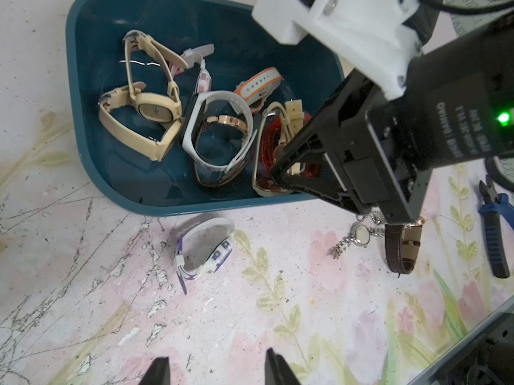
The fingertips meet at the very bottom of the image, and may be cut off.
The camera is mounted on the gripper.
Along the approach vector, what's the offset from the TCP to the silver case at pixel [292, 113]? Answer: Around 0.199 m forward.
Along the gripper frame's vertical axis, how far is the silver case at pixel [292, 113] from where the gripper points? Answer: You need 0.060 m up.
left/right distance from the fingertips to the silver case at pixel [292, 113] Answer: It comes to 0.068 m to the right.
